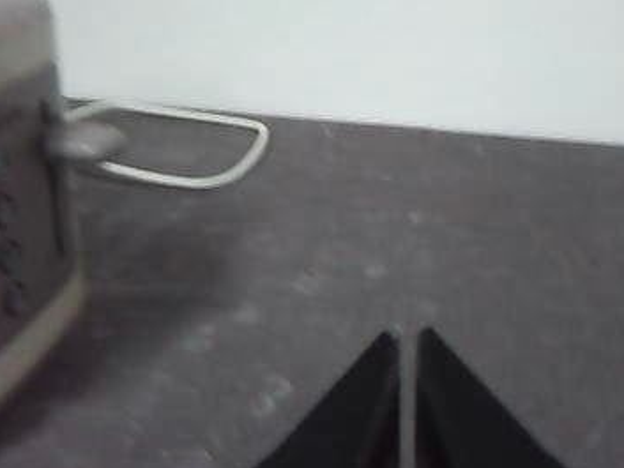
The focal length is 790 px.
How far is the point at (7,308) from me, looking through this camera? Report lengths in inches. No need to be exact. 14 in
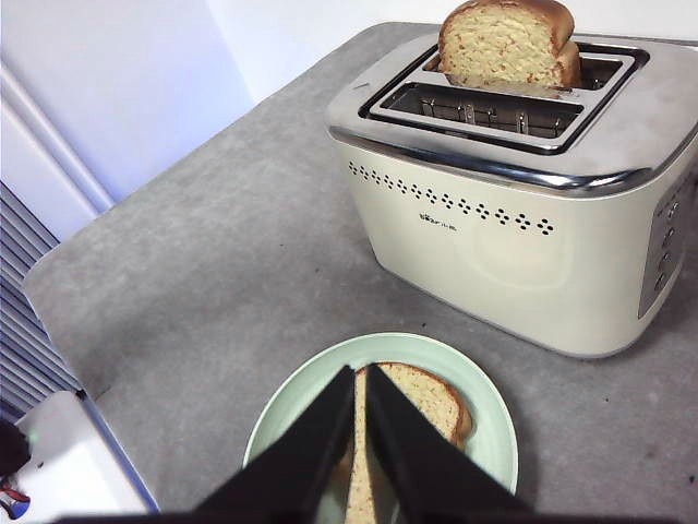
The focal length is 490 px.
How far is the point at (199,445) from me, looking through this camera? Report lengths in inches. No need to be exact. 17 in
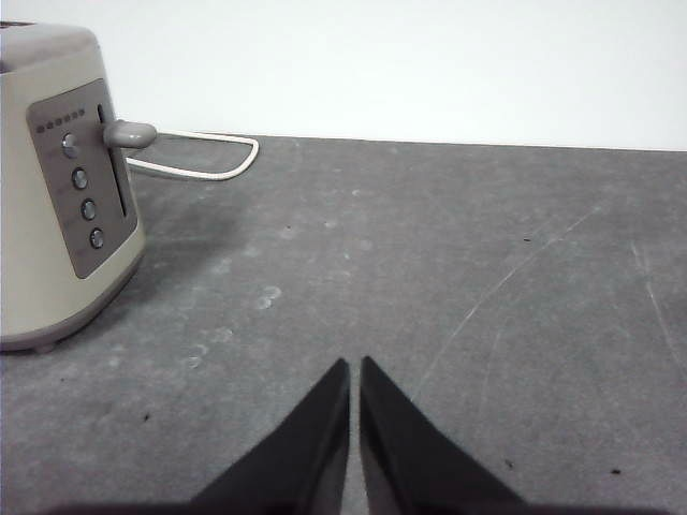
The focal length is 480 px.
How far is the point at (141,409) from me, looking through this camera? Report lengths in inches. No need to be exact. 11 in
